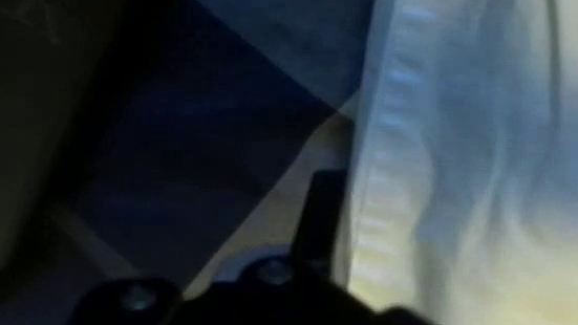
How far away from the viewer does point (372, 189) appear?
0.19m

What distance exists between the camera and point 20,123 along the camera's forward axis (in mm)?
204

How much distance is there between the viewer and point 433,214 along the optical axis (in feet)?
0.61

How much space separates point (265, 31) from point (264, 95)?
17mm

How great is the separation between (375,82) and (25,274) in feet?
0.37

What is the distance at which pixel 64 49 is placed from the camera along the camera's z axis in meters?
0.20

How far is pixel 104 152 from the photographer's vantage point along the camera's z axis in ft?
0.70

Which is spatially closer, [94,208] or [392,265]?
[392,265]

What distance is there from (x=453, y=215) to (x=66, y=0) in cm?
10.6

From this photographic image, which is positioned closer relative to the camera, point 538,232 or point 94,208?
point 538,232

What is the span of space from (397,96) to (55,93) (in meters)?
0.09

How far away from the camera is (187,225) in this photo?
221 mm

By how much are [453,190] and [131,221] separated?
0.09 meters

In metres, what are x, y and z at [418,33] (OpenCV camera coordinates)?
(0.030, -0.031, 0.178)

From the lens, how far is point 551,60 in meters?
0.16

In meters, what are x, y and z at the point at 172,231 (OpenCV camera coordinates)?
(-0.031, 0.019, 0.222)

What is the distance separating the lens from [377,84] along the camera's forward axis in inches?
7.32

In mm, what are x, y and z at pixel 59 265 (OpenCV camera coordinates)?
(-62, 28, 228)

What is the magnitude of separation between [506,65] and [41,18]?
111mm

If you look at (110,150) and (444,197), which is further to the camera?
(110,150)

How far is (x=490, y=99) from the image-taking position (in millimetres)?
174
